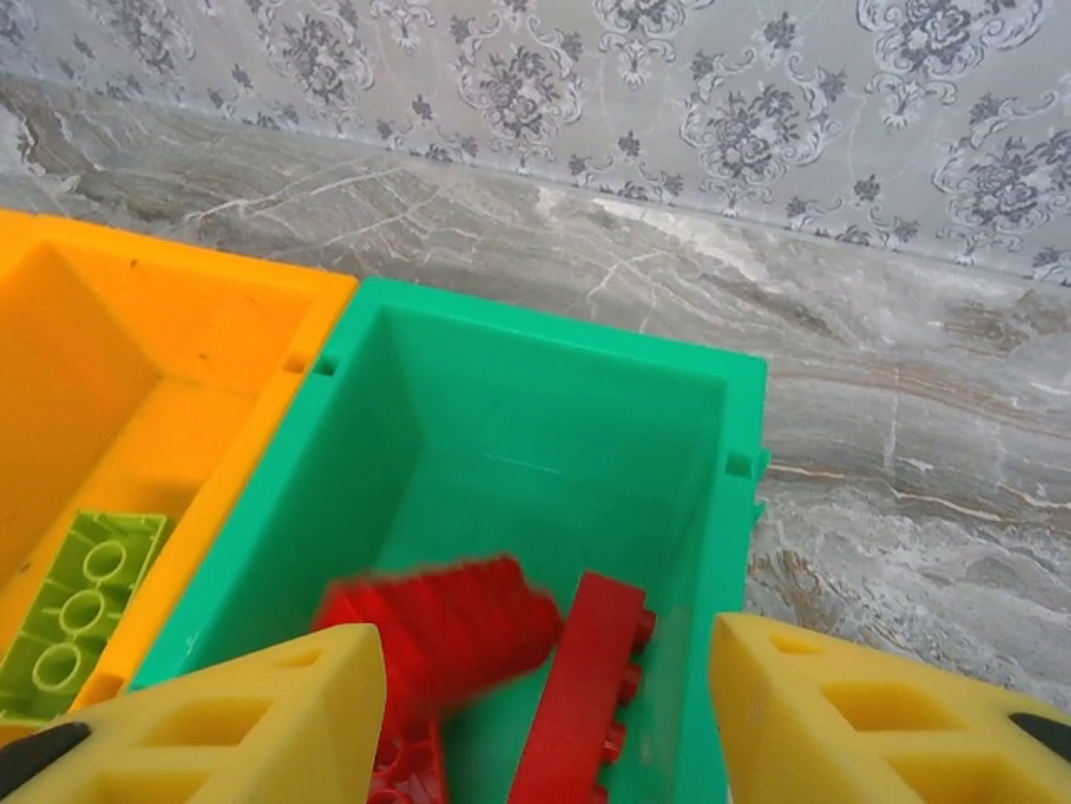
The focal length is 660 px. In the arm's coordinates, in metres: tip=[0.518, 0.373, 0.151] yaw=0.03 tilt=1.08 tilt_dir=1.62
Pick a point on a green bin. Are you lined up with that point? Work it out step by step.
Green bin: pixel (456, 427)
Where the gripper would land if lowered vertically: (558, 750)
Gap right in the picture ≈ -0.032 m
Gap up in the picture ≈ 0.101 m
Picture right, in the arm's axes = (cos(yaw), sin(yaw)) = (cos(0.03), sin(0.03)) = (1.000, 0.030)
Picture up, in the arm's axes = (-sin(yaw), cos(yaw)) = (-0.030, 1.000)
Move = gap right · picture right + gap up · picture up = -0.032 · (1.000, 0.030) + 0.101 · (-0.030, 1.000) = (-0.035, 0.100) m
Target = tip + move = (0.518, 0.373) + (-0.035, 0.100) = (0.483, 0.473) m
Distance to move = √((-0.035)² + 0.100²) = 0.106 m
Lined up (within 0.02 m)? 0.106 ≥ 0.02, so no
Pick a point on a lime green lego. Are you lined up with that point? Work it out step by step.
Lime green lego: pixel (109, 551)
Where the gripper would land if lowered vertically: (558, 750)
Gap right in the picture ≈ -0.143 m
Gap up in the picture ≈ 0.060 m
Picture right, in the arm's axes = (cos(yaw), sin(yaw)) = (cos(0.03), sin(0.03)) = (1.000, 0.030)
Picture up, in the arm's axes = (-sin(yaw), cos(yaw)) = (-0.030, 1.000)
Move = gap right · picture right + gap up · picture up = -0.143 · (1.000, 0.030) + 0.060 · (-0.030, 1.000) = (-0.145, 0.056) m
Target = tip + move = (0.518, 0.373) + (-0.145, 0.056) = (0.373, 0.429) m
Distance to move = √((-0.145)² + 0.056²) = 0.155 m
Lined up (within 0.02 m)? 0.155 ≥ 0.02, so no
